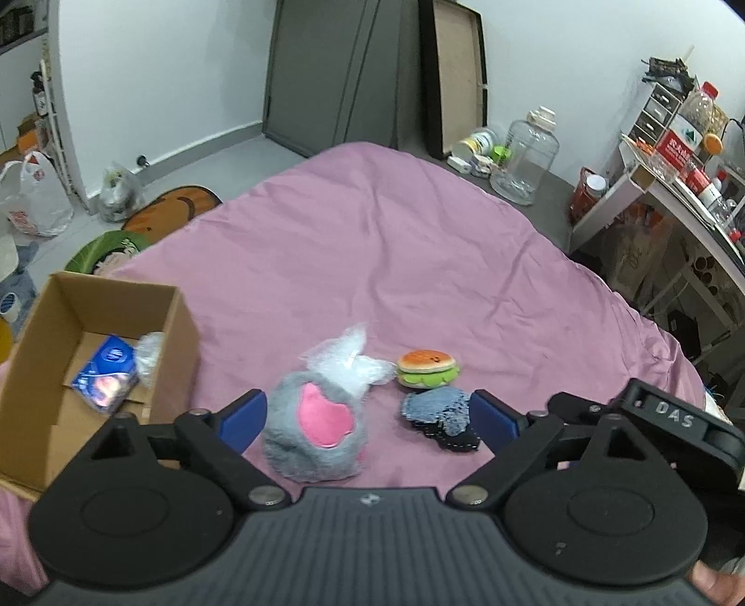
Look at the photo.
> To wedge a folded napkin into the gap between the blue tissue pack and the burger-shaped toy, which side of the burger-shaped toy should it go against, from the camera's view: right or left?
Left.
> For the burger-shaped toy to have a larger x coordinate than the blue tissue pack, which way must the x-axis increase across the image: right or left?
Right.
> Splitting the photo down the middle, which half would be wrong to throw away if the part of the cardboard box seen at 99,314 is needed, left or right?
Left.
